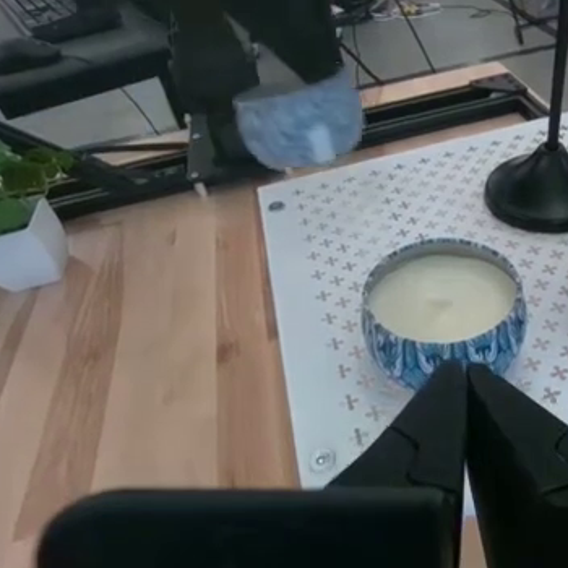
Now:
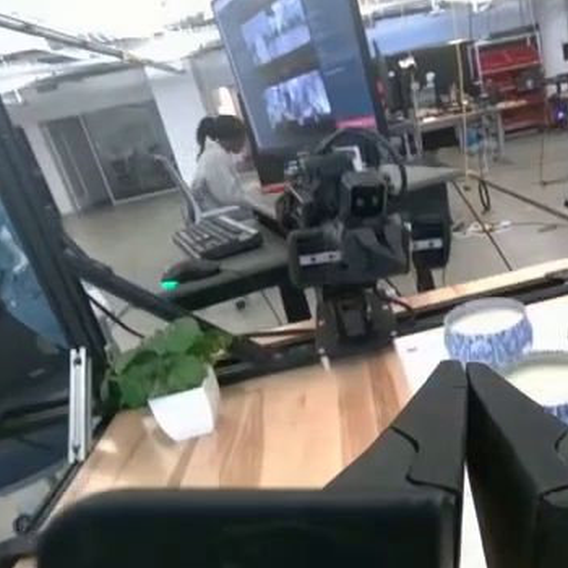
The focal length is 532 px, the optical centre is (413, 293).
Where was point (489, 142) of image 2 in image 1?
out of view
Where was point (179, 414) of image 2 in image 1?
[5, 261]
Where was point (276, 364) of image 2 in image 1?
[139, 190]
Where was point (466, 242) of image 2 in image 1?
[388, 26]
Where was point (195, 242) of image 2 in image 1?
[25, 12]
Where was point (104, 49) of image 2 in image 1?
out of view
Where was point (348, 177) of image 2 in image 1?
out of view
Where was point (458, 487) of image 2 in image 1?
on the gripper
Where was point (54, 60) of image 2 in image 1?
out of view
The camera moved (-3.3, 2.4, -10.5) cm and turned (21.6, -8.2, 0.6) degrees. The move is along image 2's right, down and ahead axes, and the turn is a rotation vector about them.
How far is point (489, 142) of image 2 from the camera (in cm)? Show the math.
Same point in image 1: out of view, so can't triangulate
Depth by eye ≈ 527.8 cm
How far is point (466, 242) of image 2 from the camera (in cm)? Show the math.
Same point in image 1: (388, 26)
Lens distortion: small
Without the rotation = (388, 26) rotated by (-21.6, 8.2, -0.6) degrees = (462, 246)
Shift in x = 462 − 466 = -4 px, too small to triangulate
Depth by eye ≈ 377.6 cm
